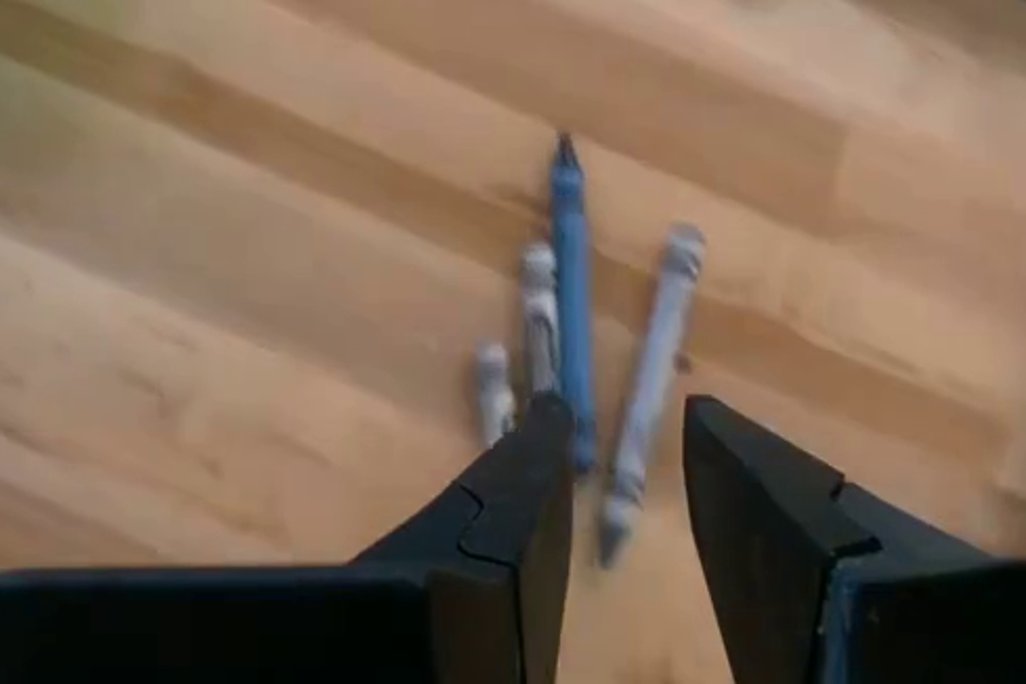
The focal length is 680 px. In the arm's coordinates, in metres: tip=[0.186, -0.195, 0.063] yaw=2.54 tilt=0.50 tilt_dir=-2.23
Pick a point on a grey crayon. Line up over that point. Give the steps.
Grey crayon: at (649, 357)
Where the gripper would land: (603, 412)
Offset right in the picture ≈ 0.013 m
Offset up in the picture ≈ 0.015 m
Picture right, in the arm's axes = (cos(yaw), sin(yaw)) = (cos(2.54), sin(2.54)) = (-0.824, 0.566)
Picture up, in the arm's axes = (-sin(yaw), cos(yaw)) = (-0.566, -0.824)
Move = offset right × picture right + offset up × picture up = 0.013 × (-0.824, 0.566) + 0.015 × (-0.566, -0.824) = (-0.019, -0.005) m
Target = tip + move = (0.186, -0.195) + (-0.019, -0.005) = (0.167, -0.200) m
Distance to move = √((-0.019)² + (-0.005)²) = 0.01965 m
Lined up before moving (within 0.02 m)? 0.01965 < 0.02, so yes
